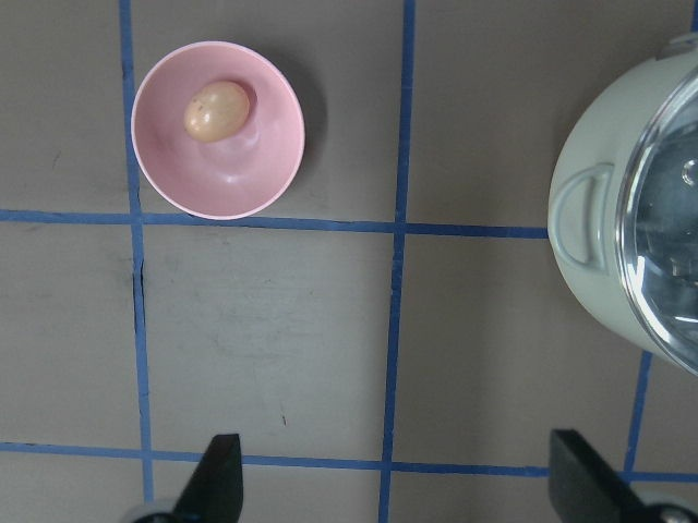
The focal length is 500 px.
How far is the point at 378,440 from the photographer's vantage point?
0.495m

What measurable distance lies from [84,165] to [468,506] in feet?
1.611

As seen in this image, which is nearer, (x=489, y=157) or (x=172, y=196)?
(x=172, y=196)

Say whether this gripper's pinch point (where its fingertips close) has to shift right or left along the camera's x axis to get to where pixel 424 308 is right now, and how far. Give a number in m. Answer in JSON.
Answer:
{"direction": "right", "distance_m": 0.054}

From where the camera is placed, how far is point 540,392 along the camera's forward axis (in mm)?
483

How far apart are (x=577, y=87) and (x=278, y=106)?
0.842 feet

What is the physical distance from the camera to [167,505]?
0.511 m

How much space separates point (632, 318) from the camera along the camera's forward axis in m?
0.346

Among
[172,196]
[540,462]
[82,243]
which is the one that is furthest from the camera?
[540,462]

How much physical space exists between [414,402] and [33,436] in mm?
381

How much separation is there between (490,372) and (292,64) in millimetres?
333

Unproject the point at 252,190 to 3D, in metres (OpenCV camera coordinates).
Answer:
(-0.087, -0.061, 0.436)

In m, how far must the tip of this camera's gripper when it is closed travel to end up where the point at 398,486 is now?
0.383

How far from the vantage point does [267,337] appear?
18.82 inches

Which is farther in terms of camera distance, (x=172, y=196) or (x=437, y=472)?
(x=437, y=472)

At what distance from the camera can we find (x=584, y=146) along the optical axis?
39.7 centimetres

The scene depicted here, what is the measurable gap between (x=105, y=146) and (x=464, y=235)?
0.331 metres

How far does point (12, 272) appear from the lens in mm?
471

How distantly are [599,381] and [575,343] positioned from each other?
0.151 feet

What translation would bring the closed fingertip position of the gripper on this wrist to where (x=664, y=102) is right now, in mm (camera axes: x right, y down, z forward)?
(196, -164, 176)

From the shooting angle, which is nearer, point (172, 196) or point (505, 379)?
point (172, 196)

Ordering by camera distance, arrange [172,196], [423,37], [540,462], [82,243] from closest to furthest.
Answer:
[172,196] < [423,37] < [82,243] < [540,462]

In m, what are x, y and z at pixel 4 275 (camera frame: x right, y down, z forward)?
(-0.327, 0.014, 0.471)

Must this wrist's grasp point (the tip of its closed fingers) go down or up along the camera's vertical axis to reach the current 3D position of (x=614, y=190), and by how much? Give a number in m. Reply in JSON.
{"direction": "up", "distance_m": 0.106}

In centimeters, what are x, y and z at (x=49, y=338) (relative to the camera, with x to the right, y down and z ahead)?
(-29.1, 7.5, 48.2)

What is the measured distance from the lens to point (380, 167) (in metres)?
0.447

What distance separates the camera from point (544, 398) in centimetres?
48.4
